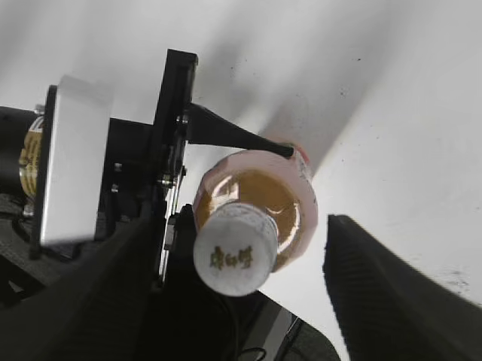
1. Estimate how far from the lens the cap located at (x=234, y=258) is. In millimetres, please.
127
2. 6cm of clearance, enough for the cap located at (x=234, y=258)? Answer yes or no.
Yes.
